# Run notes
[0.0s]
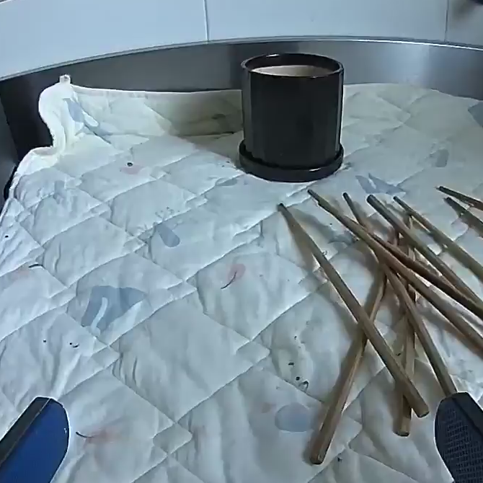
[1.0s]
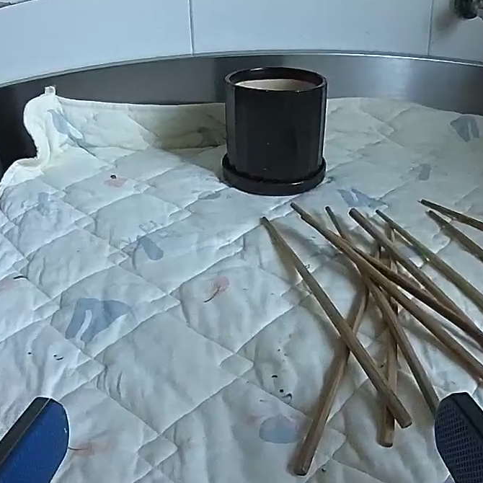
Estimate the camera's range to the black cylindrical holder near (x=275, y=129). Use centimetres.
41.1 centimeters.
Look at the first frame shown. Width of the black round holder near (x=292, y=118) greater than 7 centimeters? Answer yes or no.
Yes.
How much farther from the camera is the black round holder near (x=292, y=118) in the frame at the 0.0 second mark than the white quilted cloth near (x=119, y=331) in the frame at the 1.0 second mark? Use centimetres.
10.9 centimeters.
